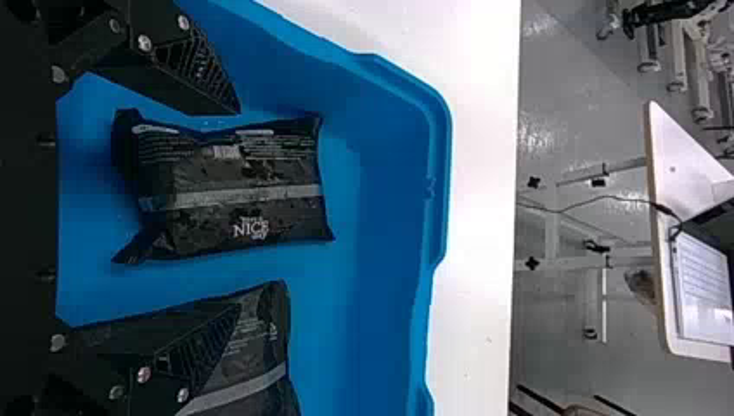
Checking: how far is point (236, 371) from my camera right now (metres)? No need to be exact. Depth: 0.21m.
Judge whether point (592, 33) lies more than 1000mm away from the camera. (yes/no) Yes
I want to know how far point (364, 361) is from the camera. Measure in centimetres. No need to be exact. It's roughly 26cm from the lens.
